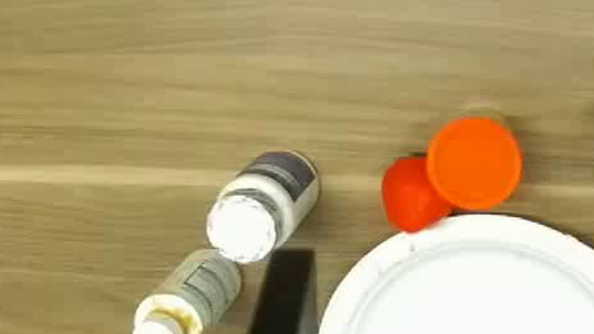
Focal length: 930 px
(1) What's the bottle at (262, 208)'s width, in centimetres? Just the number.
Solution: 4.6
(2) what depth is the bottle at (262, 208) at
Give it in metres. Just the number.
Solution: 0.504
